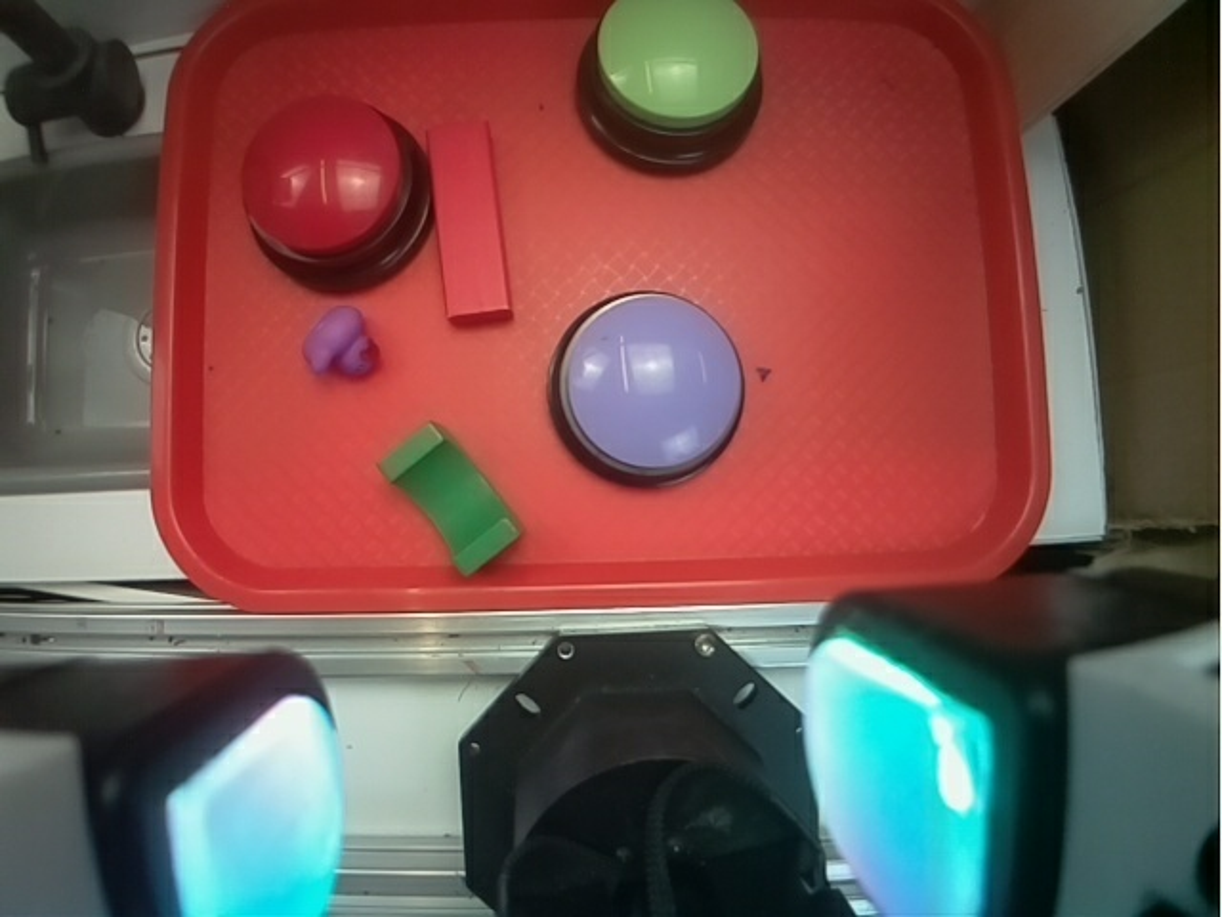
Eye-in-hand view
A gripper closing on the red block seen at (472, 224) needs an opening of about 1.2 inches.
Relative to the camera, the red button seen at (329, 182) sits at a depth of 10.2 inches.
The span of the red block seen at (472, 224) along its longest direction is 3.7 inches.
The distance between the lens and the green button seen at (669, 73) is 10.5 inches.
